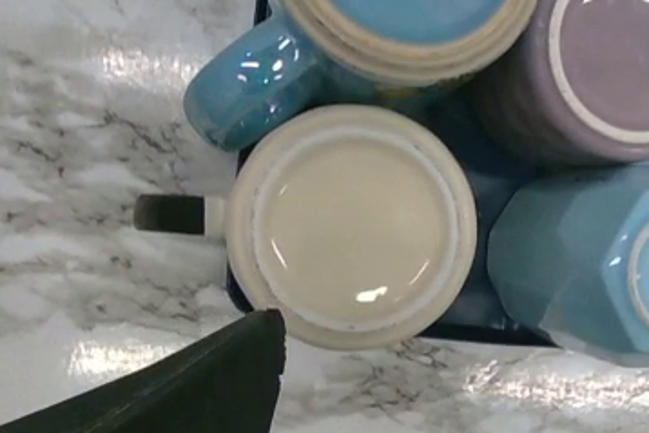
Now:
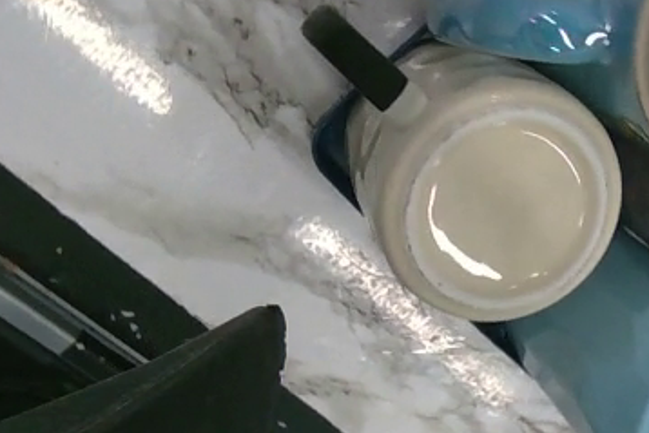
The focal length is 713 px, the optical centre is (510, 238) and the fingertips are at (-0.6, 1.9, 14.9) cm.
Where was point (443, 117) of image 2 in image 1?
[238, 202]
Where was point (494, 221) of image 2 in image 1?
[363, 247]
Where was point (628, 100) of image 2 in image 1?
[346, 70]
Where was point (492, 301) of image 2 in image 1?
[408, 309]
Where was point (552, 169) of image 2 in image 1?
[364, 170]
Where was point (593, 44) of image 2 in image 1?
[290, 52]
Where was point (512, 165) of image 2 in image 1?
[333, 191]
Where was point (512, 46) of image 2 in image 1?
[241, 107]
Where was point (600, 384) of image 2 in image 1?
[571, 308]
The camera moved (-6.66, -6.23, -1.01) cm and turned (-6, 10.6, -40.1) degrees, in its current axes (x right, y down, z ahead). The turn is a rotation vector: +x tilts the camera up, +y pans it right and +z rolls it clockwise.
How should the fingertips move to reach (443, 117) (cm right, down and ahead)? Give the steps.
In image 1: (238, 202)
Lens distortion: small
Corrected for the turn = (238, 202) rotated by (6, -10.6, 40.1) degrees = (203, -108)
Disparity in x = 203 - 443 = -240 px
Pixels from centre = 203 - 510 = -307 px
Depth = (focal length · move right - pixels from centre · move ahead) / disparity = (713 · (-6.66) - (-307) · (-1.01)) / (-240) = (-4748.58 - 310.07) / (-240) = -5058.65 / (-240) = 21.1 cm
Right of the camera = (x - centre x) · depth / focal length = (443 - 510) · 21.1 / 713 = -2.0 cm
Down from the camera = (y - centre y) · depth / focal length = (117 - 238) · 21.1 / 713 = -3.6 cm
From the fingertips = (right, down, depth) - fingertips = (-2.0, -3.6, 21.1) - (-0.6, 1.9, 14.9) = (-1.4, -5.5, 6.2) cm
Would closing now pinch that exact spot? no
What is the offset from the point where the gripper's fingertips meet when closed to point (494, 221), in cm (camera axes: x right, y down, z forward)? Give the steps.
In image 1: (363, 247)
Lens distortion: small
Corrected for the turn = (363, 247) rotated by (6, -10.6, 40.1) degrees = (284, 27)
Disparity in x = 284 - 494 = -210 px
Pixels from centre = 284 - 510 = -226 px
Depth = (focal length · move right - pixels from centre · move ahead) / disparity = (713 · (-6.66) - (-226) · (-1.01)) / (-210) = (-4748.58 - 228.26) / (-210) = -4976.84 / (-210) = 23.7 cm
Right of the camera = (x - centre x) · depth / focal length = (494 - 510) · 23.7 / 713 = -0.5 cm
Down from the camera = (y - centre y) · depth / focal length = (221 - 238) · 23.7 / 713 = -0.6 cm
From the fingertips = (right, down, depth) - fingertips = (-0.5, -0.6, 23.7) - (-0.6, 1.9, 14.9) = (0.1, -2.5, 8.8) cm
Would closing now pinch that exact spot? no
